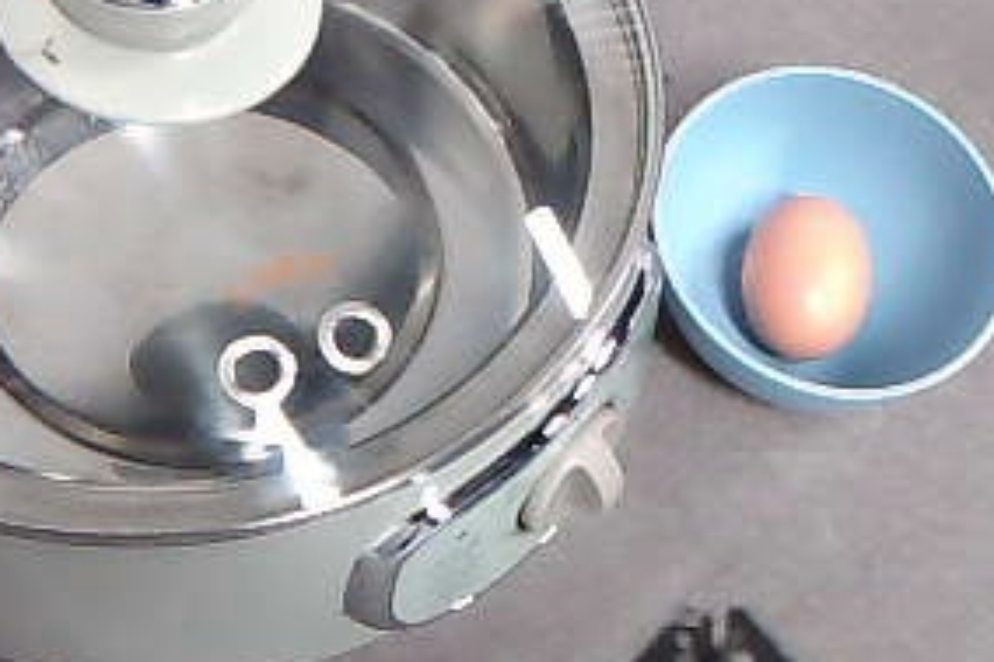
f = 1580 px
Let's figure out how wide the egg at <806, 271> is. Give it in mm. No need to be exact. Answer in JSON. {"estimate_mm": 42}
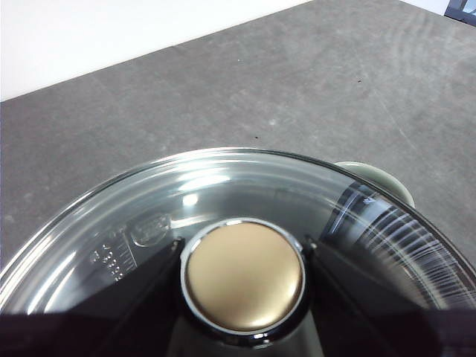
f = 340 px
Let's figure out how wide the round knob at <243, 269> is. Give it in mm. No need to be exact. Answer in JSON. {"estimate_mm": 37}
